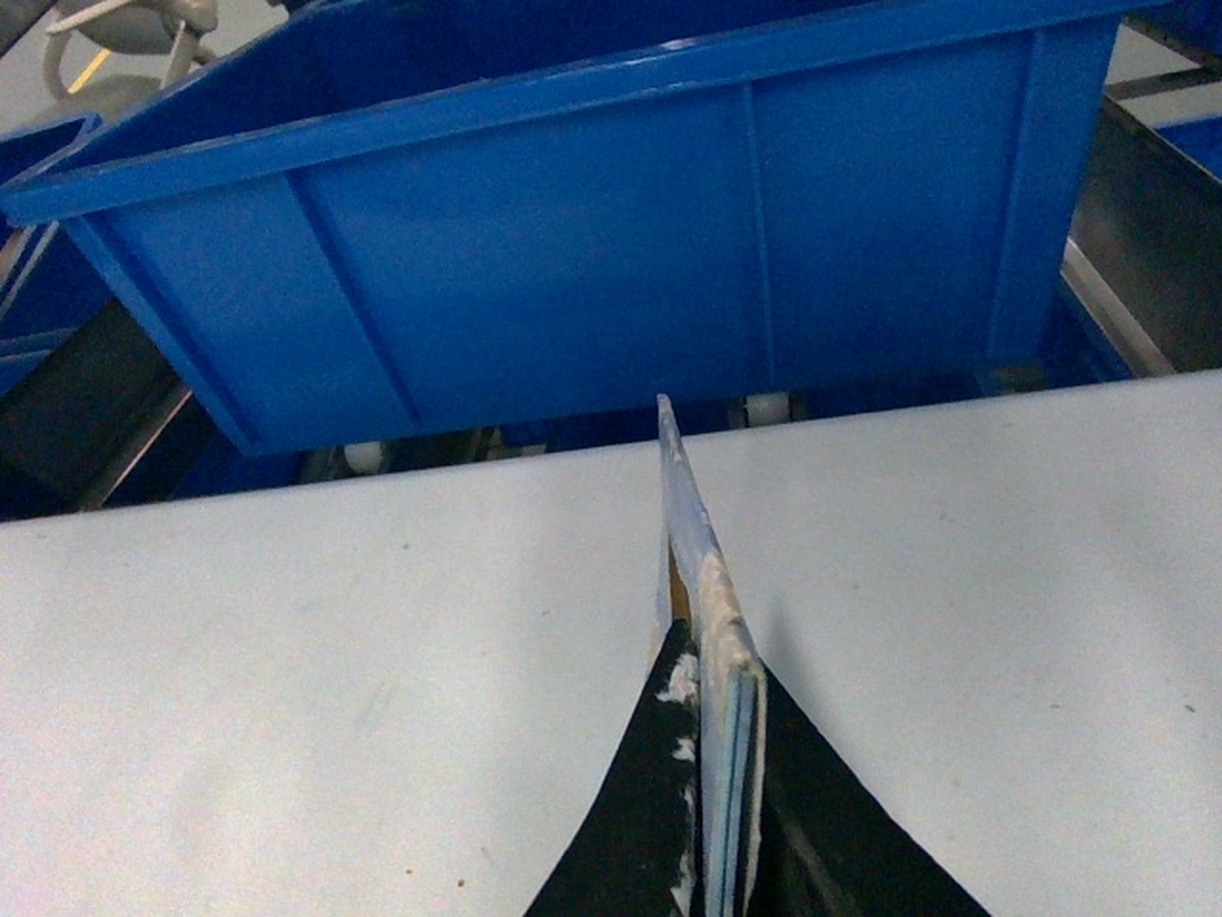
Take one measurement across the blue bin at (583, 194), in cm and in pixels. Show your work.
Actual span ≈ 42.5 cm
Opposite edges: (87, 253), (1092, 134)
Apparent span = √((1092 − 87)² + (253 − 134)²) = 1012 px
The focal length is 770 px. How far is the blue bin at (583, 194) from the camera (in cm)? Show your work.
Distance from the camera = focal length × actual span ÷ apparent span = 770 × 42.5 ÷ 1012 = 32.3 cm
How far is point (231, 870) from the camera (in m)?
0.251
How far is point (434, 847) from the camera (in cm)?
24.1
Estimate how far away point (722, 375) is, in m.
0.382
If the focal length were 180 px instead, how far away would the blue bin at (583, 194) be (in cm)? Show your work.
Distance from the camera = focal length × actual span ÷ apparent span = 180 × 42.5 ÷ 1012 = 7.6 cm
